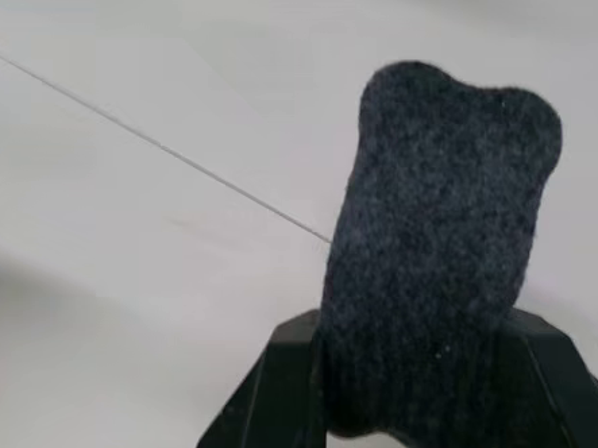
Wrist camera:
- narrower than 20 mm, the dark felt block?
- no
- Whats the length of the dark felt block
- about 59 mm
